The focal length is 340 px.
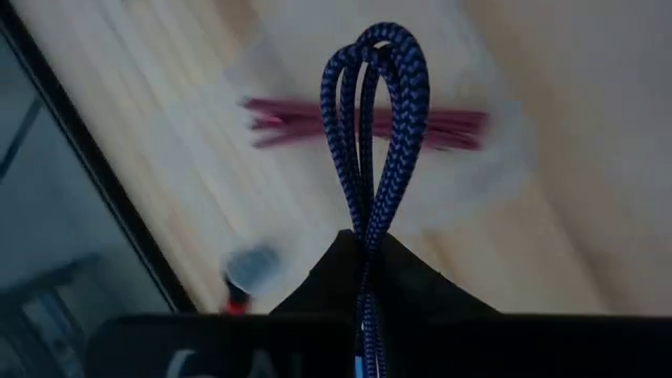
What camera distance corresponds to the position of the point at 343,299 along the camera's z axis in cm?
6.3

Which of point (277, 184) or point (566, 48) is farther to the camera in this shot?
point (277, 184)

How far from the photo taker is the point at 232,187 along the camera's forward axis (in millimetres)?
304

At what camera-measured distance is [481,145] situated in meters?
0.204

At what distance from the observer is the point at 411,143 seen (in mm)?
78

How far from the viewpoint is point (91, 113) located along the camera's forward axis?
1.200 ft

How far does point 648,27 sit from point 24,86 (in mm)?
562

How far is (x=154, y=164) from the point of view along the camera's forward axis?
0.343m

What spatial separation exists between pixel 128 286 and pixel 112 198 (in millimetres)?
116

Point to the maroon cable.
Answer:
(454, 128)

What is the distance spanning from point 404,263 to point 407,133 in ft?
0.101

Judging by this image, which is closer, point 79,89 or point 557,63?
point 557,63

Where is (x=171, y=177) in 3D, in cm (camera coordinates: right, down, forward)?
(-16.7, -1.4, 33.8)

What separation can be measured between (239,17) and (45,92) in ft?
0.956

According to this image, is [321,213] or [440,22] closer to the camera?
[440,22]

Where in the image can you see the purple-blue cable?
(379, 100)

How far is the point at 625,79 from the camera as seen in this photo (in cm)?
16.8

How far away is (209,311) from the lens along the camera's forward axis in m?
0.379

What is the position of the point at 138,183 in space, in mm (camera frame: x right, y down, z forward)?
(-218, -10, 366)
